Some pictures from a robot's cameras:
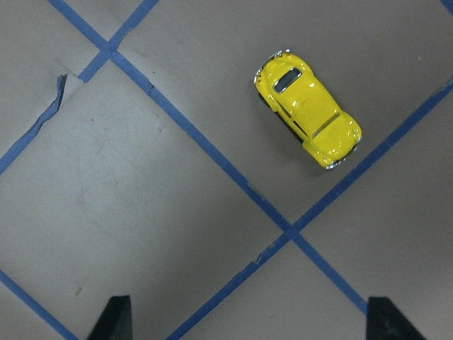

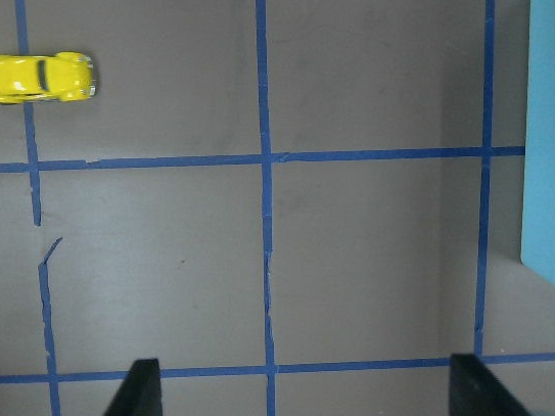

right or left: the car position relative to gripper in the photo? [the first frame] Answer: right
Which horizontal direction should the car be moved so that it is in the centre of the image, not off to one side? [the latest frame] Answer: right
